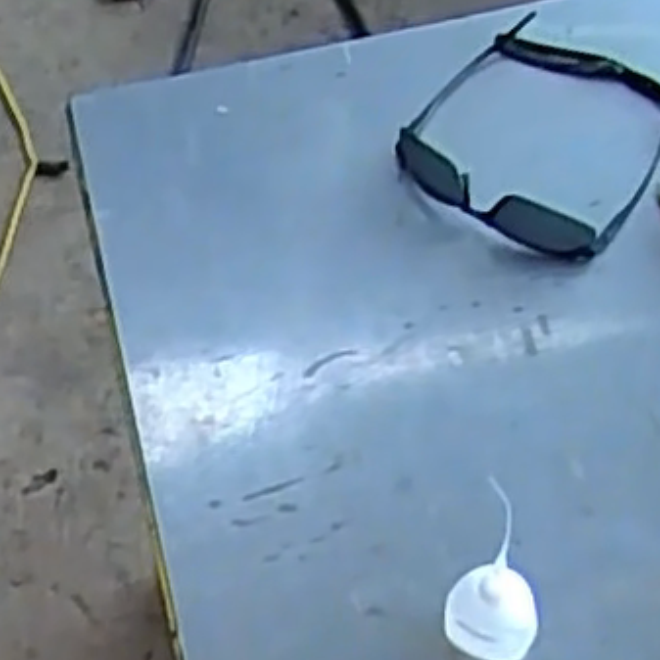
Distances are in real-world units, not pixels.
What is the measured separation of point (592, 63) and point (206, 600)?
1.414ft

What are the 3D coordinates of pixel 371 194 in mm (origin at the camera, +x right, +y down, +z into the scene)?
(26, -84, 805)

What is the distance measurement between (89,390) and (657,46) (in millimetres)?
925

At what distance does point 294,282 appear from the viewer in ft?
2.55

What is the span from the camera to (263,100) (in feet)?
2.72

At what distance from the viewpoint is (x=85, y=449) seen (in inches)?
61.15

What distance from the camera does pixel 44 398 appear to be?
62.48 inches

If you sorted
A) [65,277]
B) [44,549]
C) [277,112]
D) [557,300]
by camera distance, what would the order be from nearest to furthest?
[557,300] < [277,112] < [44,549] < [65,277]

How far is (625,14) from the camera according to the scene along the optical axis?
34.12 inches

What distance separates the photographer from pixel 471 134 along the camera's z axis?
798mm

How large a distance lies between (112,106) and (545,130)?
0.898 feet

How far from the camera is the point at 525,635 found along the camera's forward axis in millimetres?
613

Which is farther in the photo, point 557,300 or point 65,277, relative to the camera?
point 65,277

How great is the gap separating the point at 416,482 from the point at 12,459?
3.131 feet

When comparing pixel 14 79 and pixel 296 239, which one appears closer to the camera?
pixel 296 239

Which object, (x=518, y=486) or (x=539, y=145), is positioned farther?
(x=539, y=145)

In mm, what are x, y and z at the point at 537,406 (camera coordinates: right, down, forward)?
(114, 42, 707)

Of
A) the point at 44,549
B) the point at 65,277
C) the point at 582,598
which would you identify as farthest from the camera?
the point at 65,277

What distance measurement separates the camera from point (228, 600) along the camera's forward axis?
668mm

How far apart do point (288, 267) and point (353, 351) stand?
7.6 centimetres

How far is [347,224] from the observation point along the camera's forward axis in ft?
2.61

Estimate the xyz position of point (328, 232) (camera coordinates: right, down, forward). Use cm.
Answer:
(-0.1, -6.0, 79.3)

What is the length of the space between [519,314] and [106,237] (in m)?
0.25
